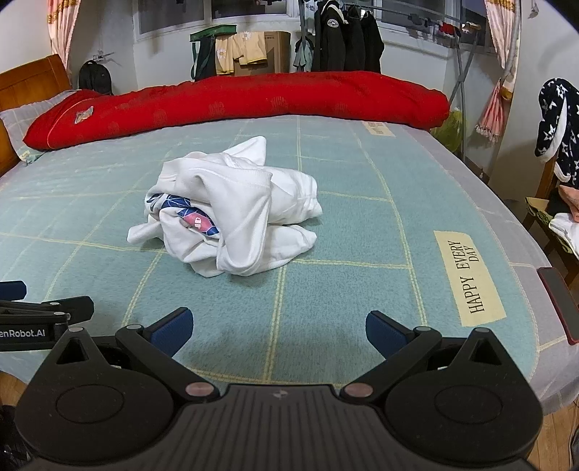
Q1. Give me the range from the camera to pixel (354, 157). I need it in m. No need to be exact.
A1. 0.54

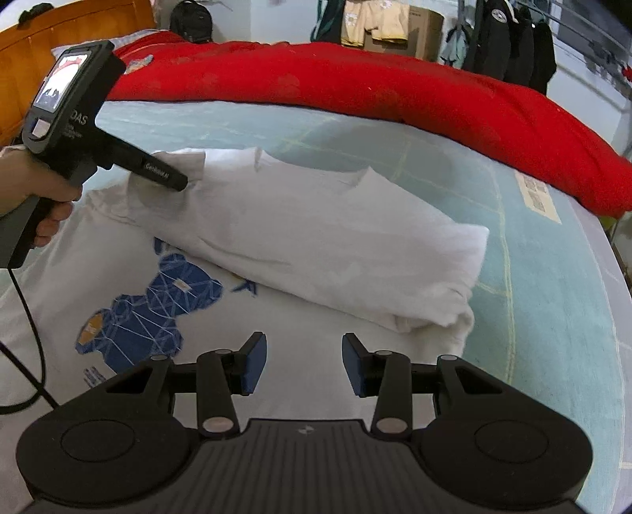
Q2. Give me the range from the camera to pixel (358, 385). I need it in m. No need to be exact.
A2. 0.10

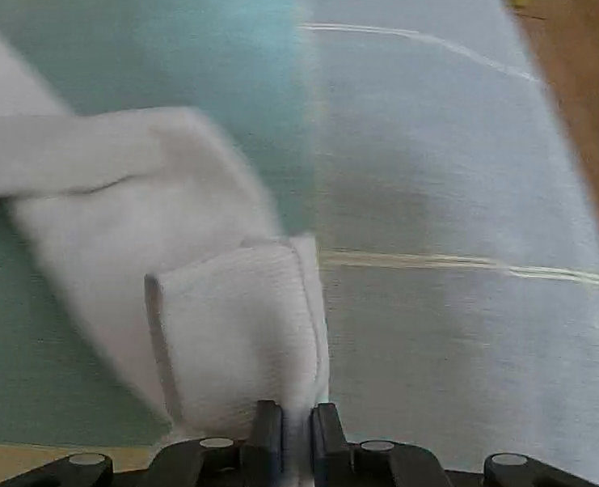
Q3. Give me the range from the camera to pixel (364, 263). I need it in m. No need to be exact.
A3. 0.27

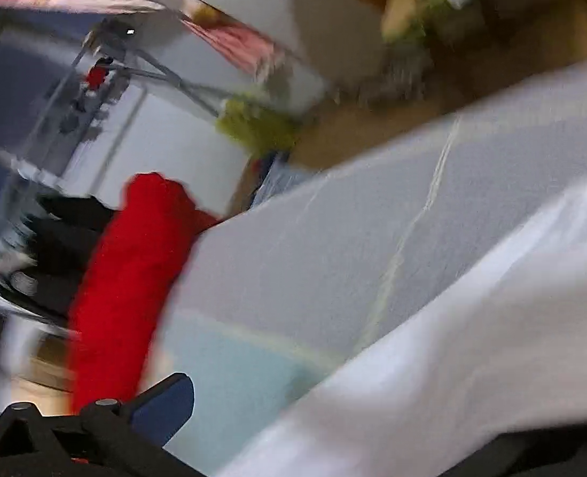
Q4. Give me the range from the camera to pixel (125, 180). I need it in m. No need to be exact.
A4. 2.29

